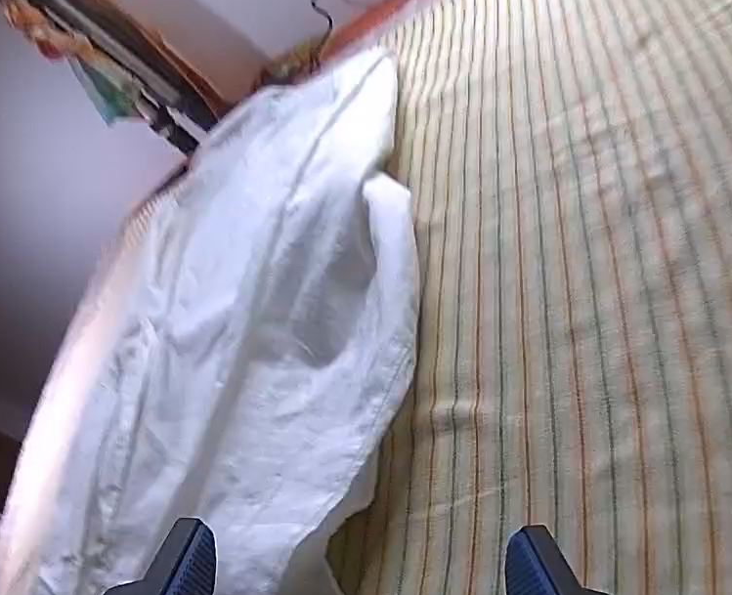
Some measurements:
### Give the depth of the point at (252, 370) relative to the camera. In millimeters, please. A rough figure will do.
295

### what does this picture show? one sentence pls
A gripper's view of a wrinkled white cloth lying on striped fabric.

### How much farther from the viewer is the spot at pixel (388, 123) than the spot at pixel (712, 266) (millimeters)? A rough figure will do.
167

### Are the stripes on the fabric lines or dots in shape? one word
Lines

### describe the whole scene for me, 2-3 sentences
A crumpled white cloth lies along the left side of a surface covered with a cream fabric with orange and green stripes. Two dark gripper fingertips poke in at the bottom edge. Behind the surface, at the upper left, there's a pale wall and some blurry colorful items.

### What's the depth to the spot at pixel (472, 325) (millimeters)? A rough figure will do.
224

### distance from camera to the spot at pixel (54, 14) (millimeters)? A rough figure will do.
544

